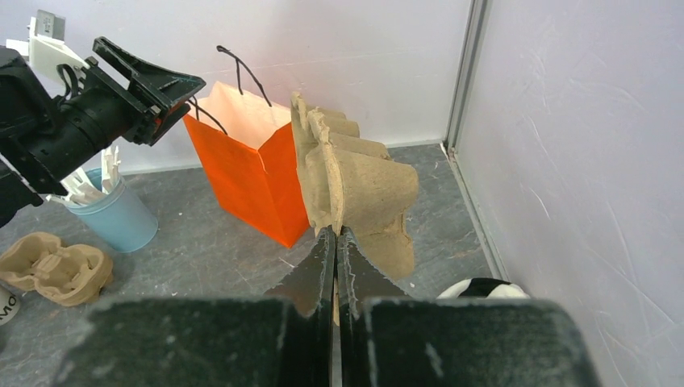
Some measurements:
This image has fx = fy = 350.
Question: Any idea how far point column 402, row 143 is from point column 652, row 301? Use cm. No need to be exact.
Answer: approx 61 cm

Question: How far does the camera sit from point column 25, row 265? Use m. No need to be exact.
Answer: Roughly 0.68 m from the viewpoint.

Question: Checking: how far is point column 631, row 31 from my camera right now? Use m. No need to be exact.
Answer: 0.35 m from the camera.

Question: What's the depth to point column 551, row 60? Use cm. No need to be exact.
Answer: Estimated at 48 cm.

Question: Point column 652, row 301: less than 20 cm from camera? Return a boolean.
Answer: false

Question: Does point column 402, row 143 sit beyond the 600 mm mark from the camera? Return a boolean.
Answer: true

